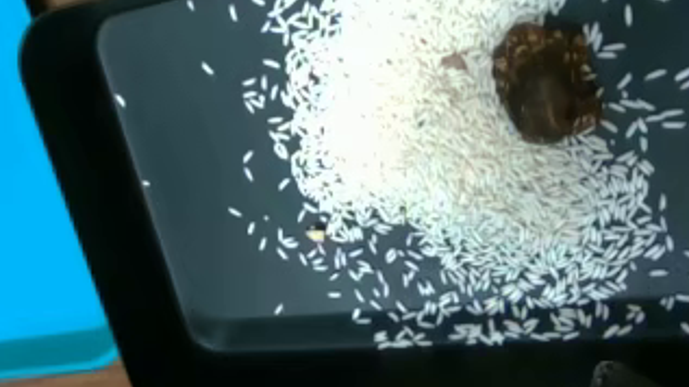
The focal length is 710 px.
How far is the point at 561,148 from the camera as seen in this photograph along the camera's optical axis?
0.872 feet

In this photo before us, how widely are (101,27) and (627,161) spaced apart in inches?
8.34

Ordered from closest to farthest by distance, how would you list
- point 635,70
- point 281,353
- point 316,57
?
point 635,70, point 316,57, point 281,353

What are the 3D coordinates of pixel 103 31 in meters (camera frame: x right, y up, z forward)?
(-0.103, 0.069, 0.286)

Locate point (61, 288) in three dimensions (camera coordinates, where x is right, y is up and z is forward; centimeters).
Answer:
(-14.4, -4.8, 34.9)

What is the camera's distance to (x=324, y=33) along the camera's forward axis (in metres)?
0.27

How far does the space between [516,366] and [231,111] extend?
155mm

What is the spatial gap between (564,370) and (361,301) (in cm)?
8.4

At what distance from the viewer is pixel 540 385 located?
292 mm

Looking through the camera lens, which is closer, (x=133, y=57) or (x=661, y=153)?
(x=661, y=153)

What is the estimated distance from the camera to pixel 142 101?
0.30 m

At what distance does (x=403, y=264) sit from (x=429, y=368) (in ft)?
0.16

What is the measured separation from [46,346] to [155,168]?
0.13 meters

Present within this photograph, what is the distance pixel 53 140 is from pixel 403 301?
0.523ft

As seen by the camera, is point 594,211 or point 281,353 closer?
point 594,211

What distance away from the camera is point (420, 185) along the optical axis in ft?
0.93

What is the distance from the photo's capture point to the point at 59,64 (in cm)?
27.2

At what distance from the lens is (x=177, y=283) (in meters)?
0.33

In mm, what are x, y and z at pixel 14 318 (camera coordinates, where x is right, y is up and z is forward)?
(-177, -67, 365)

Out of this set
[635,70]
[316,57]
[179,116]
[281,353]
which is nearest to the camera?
[635,70]

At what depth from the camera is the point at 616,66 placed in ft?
0.82

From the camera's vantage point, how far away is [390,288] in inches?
12.07

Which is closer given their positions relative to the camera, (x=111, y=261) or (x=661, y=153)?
(x=661, y=153)
